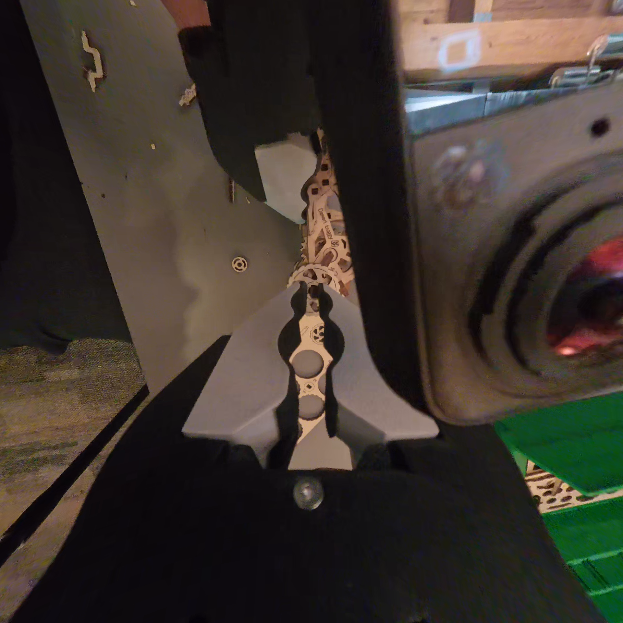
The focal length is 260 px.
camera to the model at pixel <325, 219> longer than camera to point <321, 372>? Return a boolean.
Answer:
false
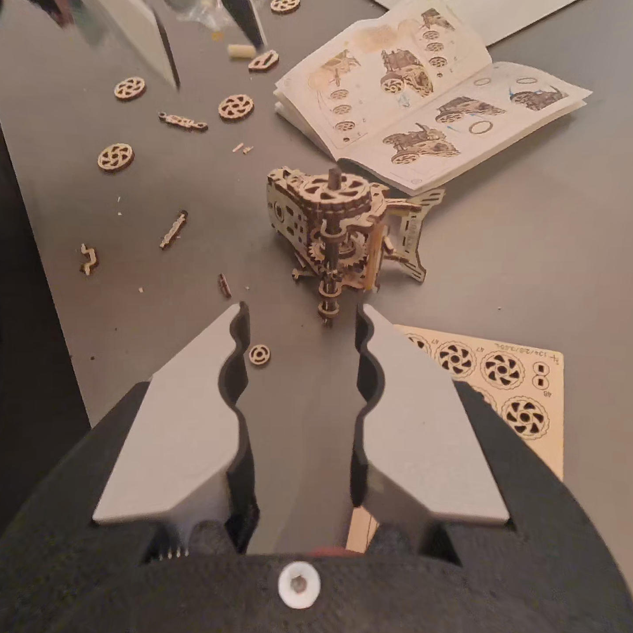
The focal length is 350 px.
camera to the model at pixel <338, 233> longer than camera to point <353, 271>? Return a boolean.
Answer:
false
